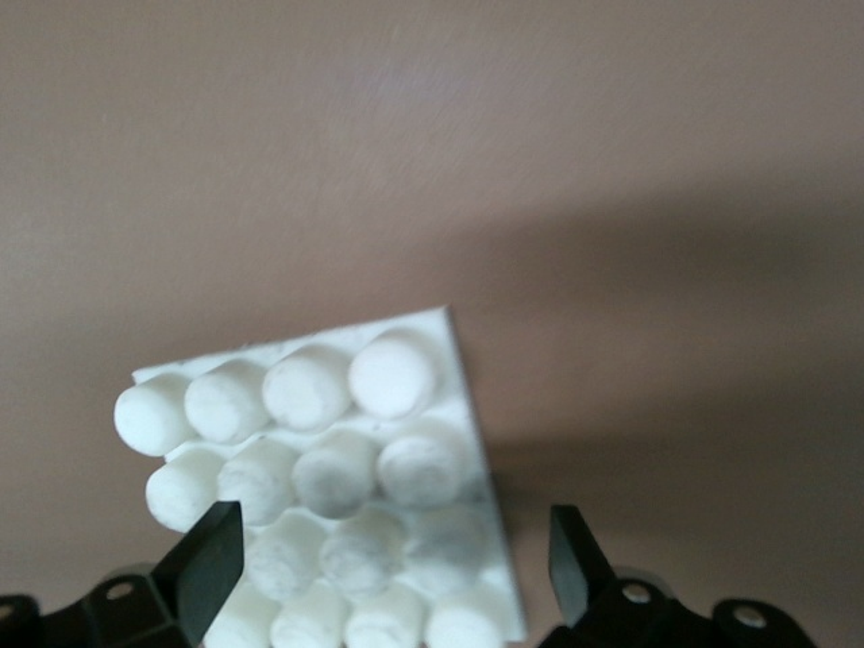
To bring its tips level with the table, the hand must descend 2.6 cm.
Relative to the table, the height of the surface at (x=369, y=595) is 2.7 cm.
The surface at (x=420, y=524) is 1.6 cm above the table.
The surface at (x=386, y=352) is 1.9 cm above the table.
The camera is 16.3 cm above the table.
